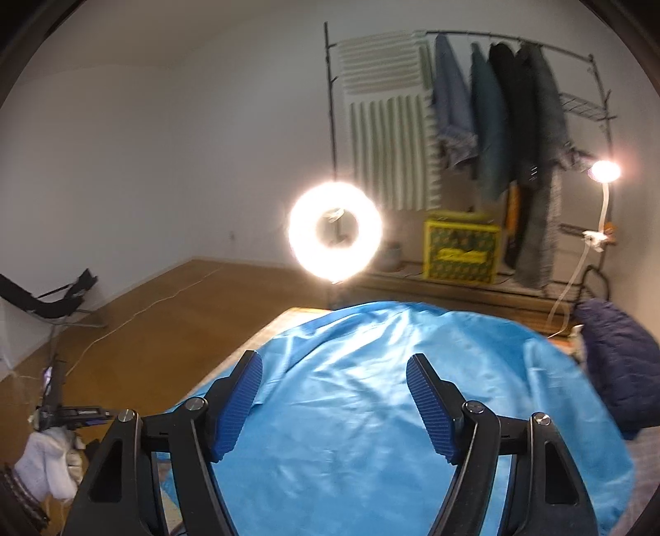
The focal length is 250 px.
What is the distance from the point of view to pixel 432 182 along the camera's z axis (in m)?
0.93

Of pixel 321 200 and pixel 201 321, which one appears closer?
pixel 321 200

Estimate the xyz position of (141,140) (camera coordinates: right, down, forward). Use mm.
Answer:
(-1699, -1292, 1508)

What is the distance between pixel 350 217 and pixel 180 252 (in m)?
2.12

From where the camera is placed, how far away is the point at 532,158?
0.55 m

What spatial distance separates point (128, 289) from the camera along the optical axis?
1.74m

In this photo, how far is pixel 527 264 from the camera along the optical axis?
2.323 feet

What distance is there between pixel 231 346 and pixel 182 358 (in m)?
0.24

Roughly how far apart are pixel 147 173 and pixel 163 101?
77.0cm

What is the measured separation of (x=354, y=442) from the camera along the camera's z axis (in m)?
0.32

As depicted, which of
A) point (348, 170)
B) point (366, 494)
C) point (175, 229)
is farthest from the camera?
point (175, 229)

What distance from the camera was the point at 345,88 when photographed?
0.90 meters

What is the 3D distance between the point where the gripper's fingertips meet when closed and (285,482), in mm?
274

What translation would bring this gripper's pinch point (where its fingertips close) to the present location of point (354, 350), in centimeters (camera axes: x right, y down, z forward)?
(4.7, 9.9, 38.6)

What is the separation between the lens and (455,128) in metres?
0.60

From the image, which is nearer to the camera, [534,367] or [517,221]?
[534,367]

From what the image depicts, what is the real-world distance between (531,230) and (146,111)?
9.495 feet

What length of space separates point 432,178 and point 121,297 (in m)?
2.38

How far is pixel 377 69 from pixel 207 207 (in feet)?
6.17

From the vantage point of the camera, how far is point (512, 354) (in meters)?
0.42

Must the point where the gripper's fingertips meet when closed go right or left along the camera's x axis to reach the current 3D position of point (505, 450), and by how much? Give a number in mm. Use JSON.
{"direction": "right", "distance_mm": 62}

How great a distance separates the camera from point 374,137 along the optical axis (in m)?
0.95

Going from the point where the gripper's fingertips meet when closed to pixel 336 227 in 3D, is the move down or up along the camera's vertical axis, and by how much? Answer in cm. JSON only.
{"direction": "up", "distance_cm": 20.7}

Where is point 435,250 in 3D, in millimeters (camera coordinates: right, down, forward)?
(425, -143, 968)

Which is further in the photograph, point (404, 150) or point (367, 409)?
point (404, 150)

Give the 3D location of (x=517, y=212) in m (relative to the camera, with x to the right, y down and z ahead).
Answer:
(0.715, -0.278, 0.749)

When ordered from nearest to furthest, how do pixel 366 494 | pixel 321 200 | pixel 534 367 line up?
pixel 366 494 → pixel 534 367 → pixel 321 200
